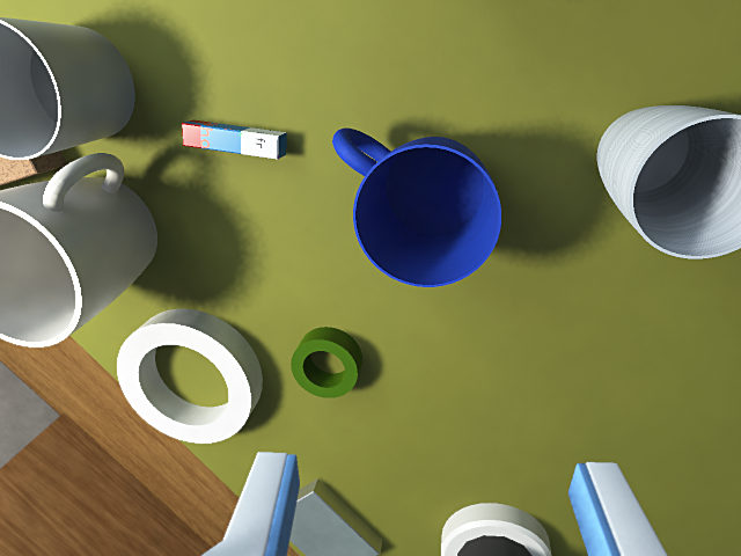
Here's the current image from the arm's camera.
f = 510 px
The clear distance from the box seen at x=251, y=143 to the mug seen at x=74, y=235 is 4.0 cm.
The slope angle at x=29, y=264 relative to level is 84 deg.
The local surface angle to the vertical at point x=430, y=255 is 6 deg.
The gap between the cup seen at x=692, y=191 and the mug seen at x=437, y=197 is 5.3 cm.
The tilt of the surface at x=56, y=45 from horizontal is 89 deg.
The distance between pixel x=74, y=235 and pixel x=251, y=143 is 11.5 cm.
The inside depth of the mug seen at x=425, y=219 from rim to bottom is 6.6 cm.
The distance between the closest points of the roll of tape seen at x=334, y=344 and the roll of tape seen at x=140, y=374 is 3.5 cm.
